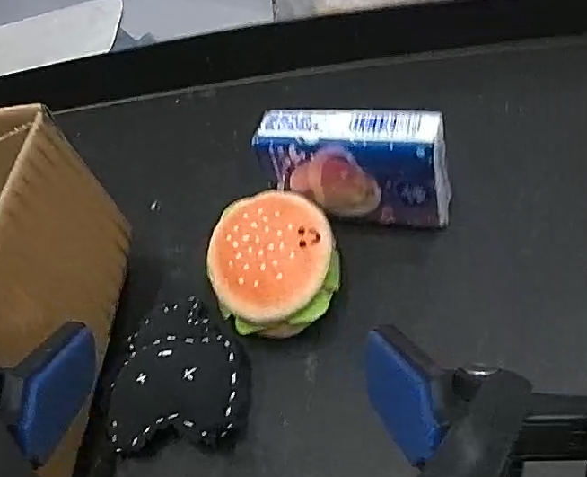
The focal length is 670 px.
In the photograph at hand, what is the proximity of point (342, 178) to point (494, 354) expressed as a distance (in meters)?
0.086

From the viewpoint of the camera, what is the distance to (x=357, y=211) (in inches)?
10.37

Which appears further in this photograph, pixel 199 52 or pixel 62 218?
pixel 199 52

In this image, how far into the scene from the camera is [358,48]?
32.5 centimetres

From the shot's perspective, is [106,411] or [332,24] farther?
[332,24]

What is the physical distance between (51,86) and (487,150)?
242 millimetres

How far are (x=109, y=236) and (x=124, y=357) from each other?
4.8 cm

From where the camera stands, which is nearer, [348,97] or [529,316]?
[529,316]

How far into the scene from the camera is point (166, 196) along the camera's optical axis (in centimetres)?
30.9

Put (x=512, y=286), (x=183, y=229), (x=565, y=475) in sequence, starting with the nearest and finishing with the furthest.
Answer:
(x=565, y=475), (x=512, y=286), (x=183, y=229)

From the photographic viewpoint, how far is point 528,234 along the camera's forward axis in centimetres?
25.3

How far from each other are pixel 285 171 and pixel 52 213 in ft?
0.293

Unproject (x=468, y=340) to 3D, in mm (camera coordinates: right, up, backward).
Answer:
(63, -37, -234)

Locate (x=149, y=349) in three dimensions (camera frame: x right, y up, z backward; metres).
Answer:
(-0.054, -0.043, -0.247)

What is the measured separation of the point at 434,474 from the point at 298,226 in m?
0.178

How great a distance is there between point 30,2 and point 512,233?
5.045 feet

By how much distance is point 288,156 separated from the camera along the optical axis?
0.249 m

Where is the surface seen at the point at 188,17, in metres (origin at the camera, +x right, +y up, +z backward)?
(-0.205, 0.438, -1.271)

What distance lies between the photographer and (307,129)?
24.5 cm

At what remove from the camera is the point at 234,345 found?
0.807ft

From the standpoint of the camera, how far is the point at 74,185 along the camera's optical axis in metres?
0.228

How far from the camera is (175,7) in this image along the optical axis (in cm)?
130.7

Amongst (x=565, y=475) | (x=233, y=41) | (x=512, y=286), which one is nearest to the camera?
(x=565, y=475)
